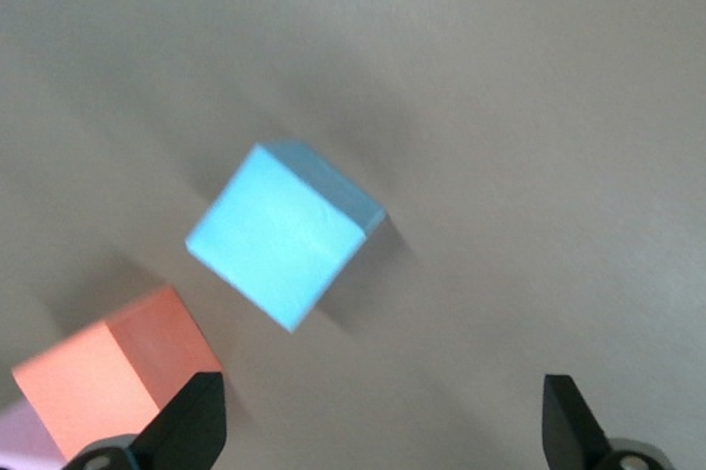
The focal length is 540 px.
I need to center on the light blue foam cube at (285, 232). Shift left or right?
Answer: left
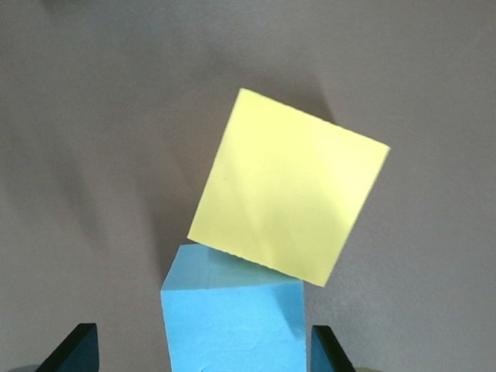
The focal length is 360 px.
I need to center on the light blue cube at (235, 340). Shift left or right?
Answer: right
